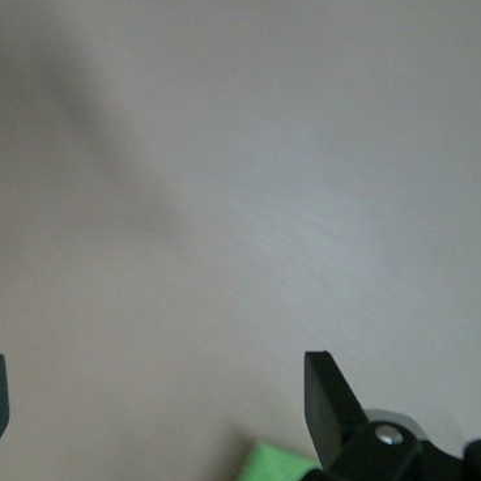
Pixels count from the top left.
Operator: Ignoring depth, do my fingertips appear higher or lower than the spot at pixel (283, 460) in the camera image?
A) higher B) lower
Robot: A
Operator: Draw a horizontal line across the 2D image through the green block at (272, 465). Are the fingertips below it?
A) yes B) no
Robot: B
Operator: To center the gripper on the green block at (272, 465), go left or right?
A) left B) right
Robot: B
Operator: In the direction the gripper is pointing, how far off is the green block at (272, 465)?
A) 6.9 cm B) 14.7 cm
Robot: B
